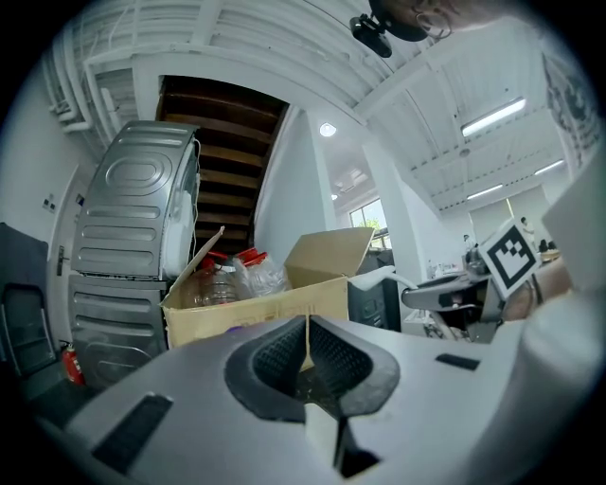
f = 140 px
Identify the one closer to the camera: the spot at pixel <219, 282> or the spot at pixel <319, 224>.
the spot at pixel <219, 282>
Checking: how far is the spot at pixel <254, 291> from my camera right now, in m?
0.562 metres
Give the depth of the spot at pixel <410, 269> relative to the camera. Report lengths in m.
1.089 metres
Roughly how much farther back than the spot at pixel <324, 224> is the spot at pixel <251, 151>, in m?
0.563 metres
